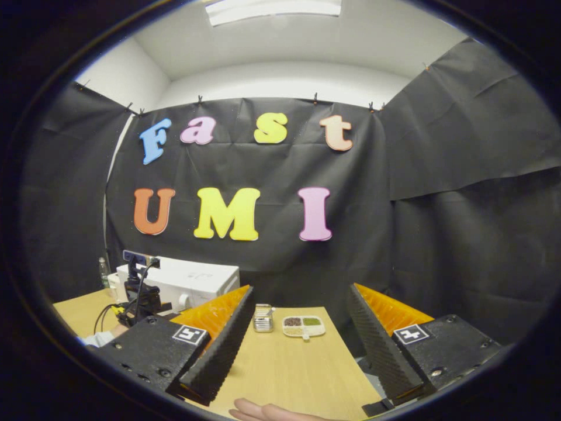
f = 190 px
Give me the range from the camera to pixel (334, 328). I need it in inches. 21.7 inches
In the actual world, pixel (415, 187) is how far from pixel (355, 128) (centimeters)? 56.6 centimeters
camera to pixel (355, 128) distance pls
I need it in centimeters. 99.5 centimeters
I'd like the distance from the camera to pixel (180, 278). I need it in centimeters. 52.4 centimeters
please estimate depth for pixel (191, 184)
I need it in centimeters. 99.7 centimeters
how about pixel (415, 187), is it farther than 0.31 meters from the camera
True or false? true
